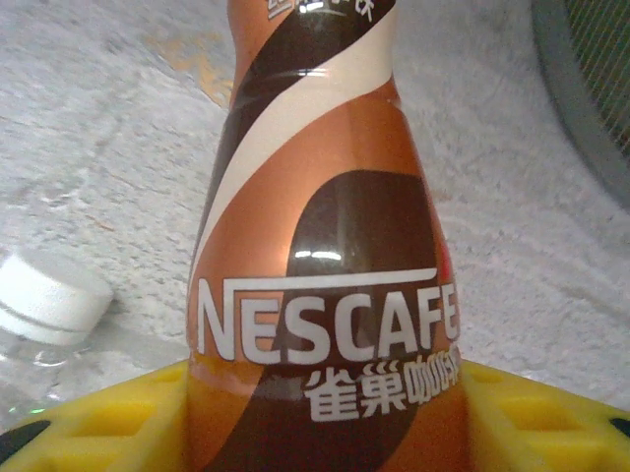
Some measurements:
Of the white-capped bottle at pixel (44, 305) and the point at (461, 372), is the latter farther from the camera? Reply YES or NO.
NO.

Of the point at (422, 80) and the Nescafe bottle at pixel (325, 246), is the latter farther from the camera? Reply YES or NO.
NO.

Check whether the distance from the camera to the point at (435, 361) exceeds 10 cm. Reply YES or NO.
NO.

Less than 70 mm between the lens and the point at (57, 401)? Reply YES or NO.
NO.

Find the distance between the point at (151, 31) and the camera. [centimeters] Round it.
14 cm.

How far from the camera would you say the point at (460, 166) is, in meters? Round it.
0.15 m.

